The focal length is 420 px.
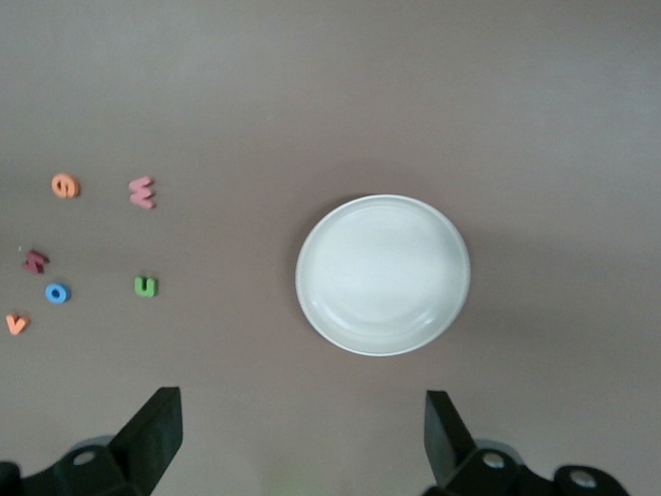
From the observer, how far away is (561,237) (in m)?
0.486

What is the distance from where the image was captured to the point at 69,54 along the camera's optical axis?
43.8cm

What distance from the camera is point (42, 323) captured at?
0.528 meters

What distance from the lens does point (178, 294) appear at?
0.514m

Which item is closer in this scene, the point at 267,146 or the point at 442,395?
the point at 442,395

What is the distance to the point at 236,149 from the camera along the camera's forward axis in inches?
18.22

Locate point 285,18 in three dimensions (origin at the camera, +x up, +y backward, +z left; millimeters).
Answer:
(236, -425, 46)

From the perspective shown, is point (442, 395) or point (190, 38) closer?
point (442, 395)

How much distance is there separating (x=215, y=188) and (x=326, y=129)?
143 mm

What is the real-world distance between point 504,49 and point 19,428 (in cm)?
78.0

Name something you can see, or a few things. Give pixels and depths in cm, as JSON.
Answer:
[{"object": "beige plate", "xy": [381, 273], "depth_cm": 49.6}]

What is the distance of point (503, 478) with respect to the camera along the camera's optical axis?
97 millimetres

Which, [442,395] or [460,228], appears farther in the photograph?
[460,228]

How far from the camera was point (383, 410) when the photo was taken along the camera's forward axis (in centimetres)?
55.7

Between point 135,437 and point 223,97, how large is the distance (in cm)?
40.1

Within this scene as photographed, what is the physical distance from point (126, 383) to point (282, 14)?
1.620 ft

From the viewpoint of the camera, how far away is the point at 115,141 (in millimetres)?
462

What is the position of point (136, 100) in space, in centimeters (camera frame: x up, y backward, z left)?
(16.0, -45.0, 21.0)
